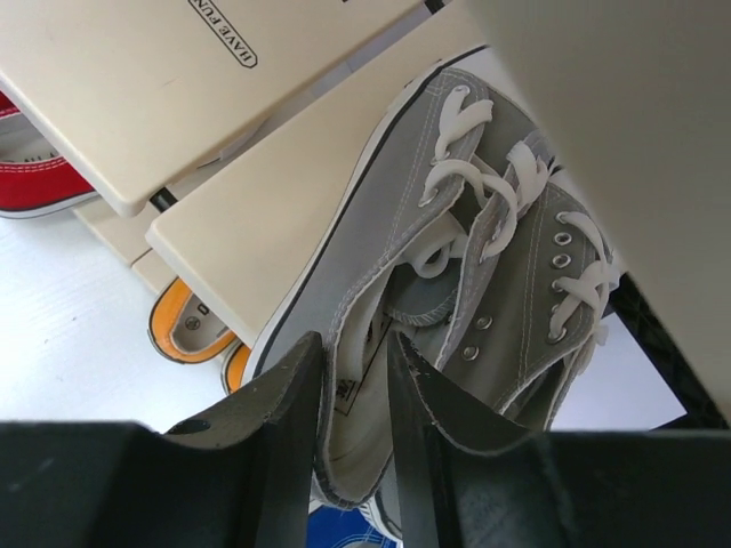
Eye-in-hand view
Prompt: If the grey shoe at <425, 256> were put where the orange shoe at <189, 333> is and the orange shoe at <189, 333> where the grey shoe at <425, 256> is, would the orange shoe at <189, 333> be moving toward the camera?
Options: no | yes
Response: yes

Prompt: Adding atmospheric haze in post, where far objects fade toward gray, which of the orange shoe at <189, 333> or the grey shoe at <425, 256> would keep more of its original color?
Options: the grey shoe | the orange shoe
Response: the grey shoe

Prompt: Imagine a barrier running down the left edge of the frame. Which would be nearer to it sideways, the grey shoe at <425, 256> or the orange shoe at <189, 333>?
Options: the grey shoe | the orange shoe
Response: the orange shoe

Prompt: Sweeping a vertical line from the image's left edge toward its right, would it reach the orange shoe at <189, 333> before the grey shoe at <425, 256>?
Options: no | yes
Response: yes

